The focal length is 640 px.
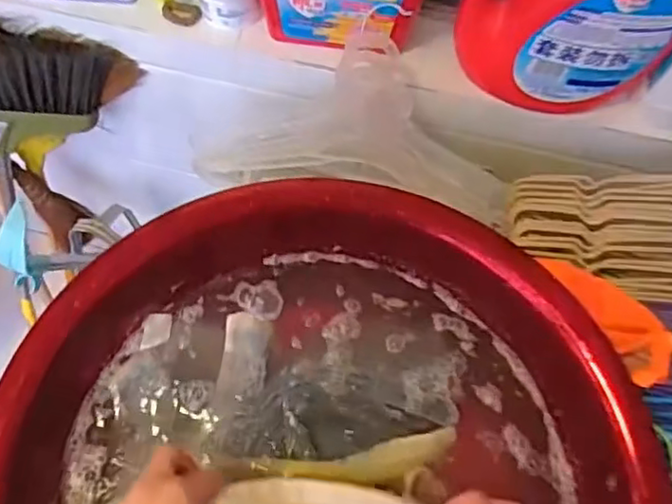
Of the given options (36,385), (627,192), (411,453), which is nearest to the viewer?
(36,385)

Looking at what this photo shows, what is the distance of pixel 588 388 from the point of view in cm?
60.3

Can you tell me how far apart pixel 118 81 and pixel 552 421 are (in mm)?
696

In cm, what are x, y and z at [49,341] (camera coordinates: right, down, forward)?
(-26.2, 8.2, 57.2)

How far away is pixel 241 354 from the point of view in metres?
0.663

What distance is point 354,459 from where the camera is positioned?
632 millimetres

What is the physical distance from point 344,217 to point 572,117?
319mm

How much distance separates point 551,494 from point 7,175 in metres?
0.912

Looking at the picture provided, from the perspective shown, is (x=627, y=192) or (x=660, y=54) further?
(x=627, y=192)

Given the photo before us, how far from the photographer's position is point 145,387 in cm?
64.2

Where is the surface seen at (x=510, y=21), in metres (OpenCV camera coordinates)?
(0.181, -0.242, 0.688)

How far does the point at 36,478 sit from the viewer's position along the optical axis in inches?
22.75

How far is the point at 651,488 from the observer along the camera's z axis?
554mm

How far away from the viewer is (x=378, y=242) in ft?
2.277

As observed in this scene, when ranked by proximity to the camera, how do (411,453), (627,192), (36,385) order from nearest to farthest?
(36,385) < (411,453) < (627,192)

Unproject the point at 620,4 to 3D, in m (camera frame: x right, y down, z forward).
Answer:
(0.253, -0.223, 0.597)

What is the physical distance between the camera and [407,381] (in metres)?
0.657

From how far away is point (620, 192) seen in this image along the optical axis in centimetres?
74.4

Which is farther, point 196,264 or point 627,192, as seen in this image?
point 627,192

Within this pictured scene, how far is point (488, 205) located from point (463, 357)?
0.669ft

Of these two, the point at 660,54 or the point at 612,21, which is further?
the point at 660,54

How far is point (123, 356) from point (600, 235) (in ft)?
1.750

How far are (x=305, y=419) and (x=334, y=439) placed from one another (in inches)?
1.30
